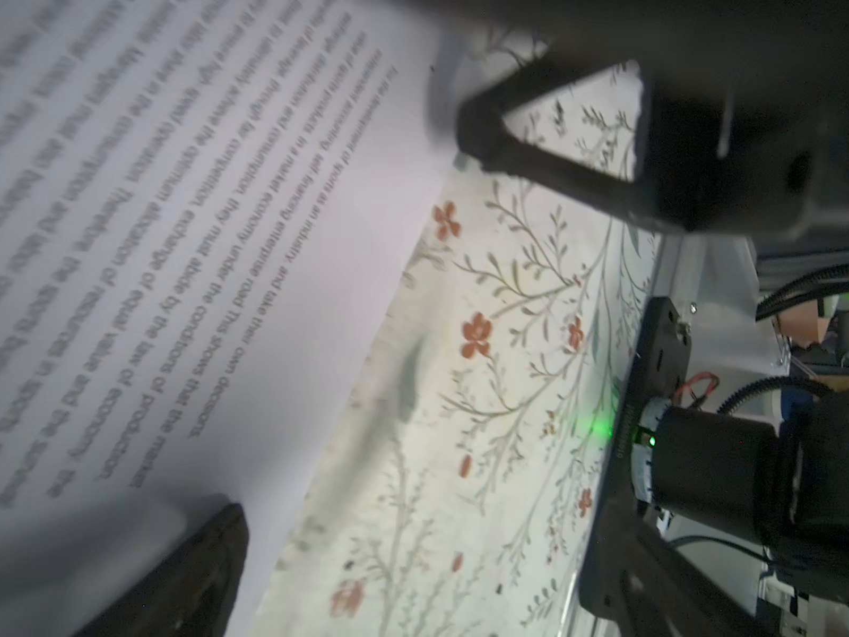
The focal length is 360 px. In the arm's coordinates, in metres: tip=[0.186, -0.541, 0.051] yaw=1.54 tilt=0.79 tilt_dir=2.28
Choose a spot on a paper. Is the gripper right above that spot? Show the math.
Paper: at (161, 249)
Where the gripper would land: (361, 485)
Gap right in the image ≈ -0.055 m
Gap up in the image ≈ 0.066 m
Image right, in the arm's axes = (cos(yaw), sin(yaw)) = (cos(1.54), sin(1.54)) = (0.031, 1.000)
Image up, in the arm's axes = (-sin(yaw), cos(yaw)) = (-1.000, 0.031)
Move = gap right × image right + gap up × image up = -0.055 × (0.031, 1.000) + 0.066 × (-1.000, 0.031) = (-0.068, -0.053) m
Goal = tip + move = (0.186, -0.541) + (-0.068, -0.053) = (0.118, -0.594) m
Distance to move = √((-0.068)² + (-0.053)²) = 0.086 m
Lined up (within 0.02 m)? 0.086 ≥ 0.02, so no
